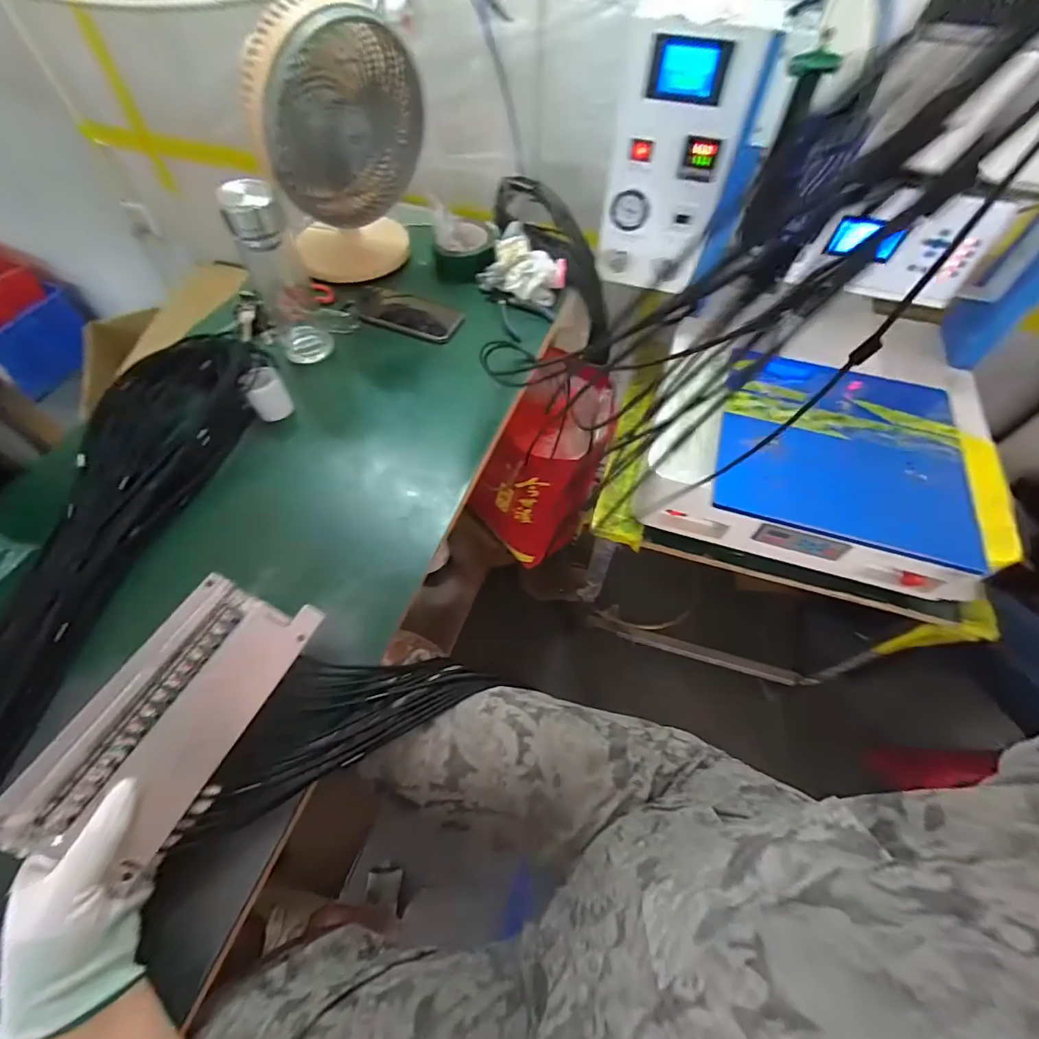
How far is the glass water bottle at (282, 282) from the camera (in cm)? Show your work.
Endpoints: (236, 179), (317, 363)
Real size ≈ 26.0 cm
Apparent size = √((317 - 236)² + (363 - 179)²) = 201 px
Focal length ≈ 470 px
Depth = focal length × real size / apparent size = 470 × 26.0 / 201 = 60.8 cm
